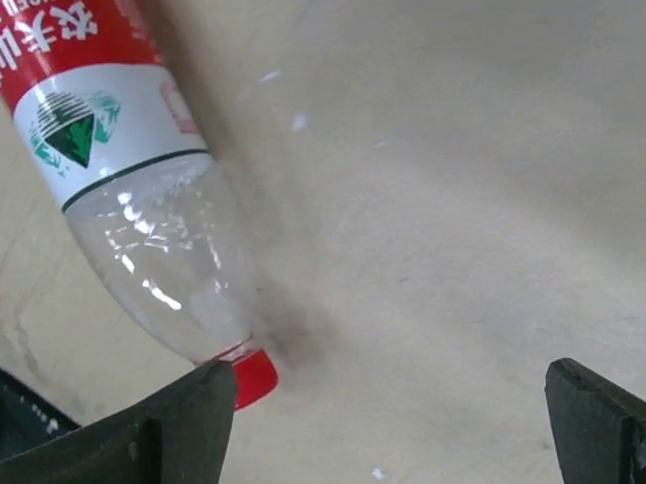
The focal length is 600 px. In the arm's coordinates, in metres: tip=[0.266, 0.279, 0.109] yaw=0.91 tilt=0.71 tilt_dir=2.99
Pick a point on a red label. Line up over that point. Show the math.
Red label: at (51, 21)
Where the gripper would land: (485, 282)
Error right in the image ≈ -0.147 m
Error up in the image ≈ 0.097 m
Image right, in the arm's axes = (cos(yaw), sin(yaw)) = (cos(0.91), sin(0.91)) = (0.614, 0.790)
Image up, in the arm's axes = (-sin(yaw), cos(yaw)) = (-0.790, 0.614)
Move = error right × image right + error up × image up = -0.147 × (0.614, 0.790) + 0.097 × (-0.790, 0.614) = (-0.167, -0.057) m
New position = tip + move = (0.266, 0.279) + (-0.167, -0.057) = (0.099, 0.222) m
Length of the move = √((-0.167)² + (-0.057)²) = 0.176 m
Lined up already (within 0.02 m)? 0.176 ≥ 0.02, so no
